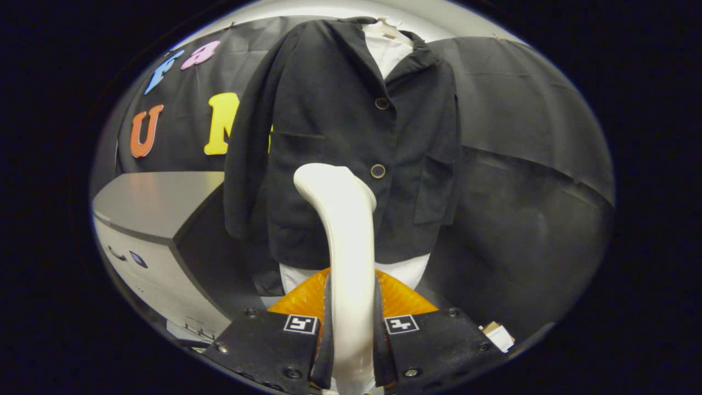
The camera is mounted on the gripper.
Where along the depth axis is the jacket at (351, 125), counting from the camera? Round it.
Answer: 0.22 m
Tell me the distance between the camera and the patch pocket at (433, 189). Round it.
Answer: 0.30 m
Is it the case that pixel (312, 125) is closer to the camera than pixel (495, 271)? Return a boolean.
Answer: true
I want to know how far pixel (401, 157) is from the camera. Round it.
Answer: 0.26 m
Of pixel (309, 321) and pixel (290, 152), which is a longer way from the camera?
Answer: pixel (290, 152)
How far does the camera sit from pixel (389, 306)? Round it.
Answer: 0.08 m
